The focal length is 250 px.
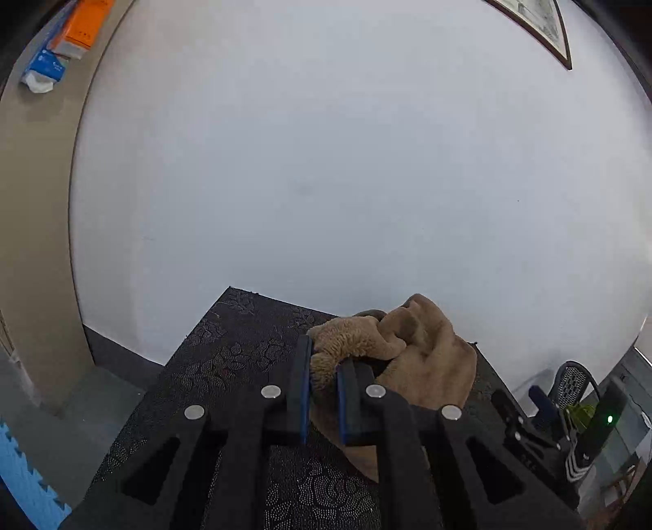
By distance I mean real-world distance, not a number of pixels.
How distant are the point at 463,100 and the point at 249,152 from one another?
55.1cm

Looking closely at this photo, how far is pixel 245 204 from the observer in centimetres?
53.4

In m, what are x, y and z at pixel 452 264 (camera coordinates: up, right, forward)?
(0.030, 0.337, 0.605)

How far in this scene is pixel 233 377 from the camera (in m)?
0.33

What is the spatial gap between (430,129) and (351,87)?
8.24 inches

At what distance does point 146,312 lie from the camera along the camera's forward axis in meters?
0.61

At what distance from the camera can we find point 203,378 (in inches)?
12.01

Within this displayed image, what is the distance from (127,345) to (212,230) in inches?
21.85

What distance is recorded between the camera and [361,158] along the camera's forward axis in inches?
19.98

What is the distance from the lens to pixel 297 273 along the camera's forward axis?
23.49 inches

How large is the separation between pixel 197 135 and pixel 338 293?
1.717 ft

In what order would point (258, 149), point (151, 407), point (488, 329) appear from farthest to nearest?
point (488, 329) → point (258, 149) → point (151, 407)

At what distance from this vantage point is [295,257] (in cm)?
58.3

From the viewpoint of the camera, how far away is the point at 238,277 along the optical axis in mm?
593

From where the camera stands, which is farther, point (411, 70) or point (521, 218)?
point (521, 218)

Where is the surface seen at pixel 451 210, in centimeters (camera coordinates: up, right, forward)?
(16.2, 31.4, 55.2)

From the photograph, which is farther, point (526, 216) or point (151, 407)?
point (526, 216)

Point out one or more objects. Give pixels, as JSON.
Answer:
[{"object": "garment", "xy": [428, 359]}]
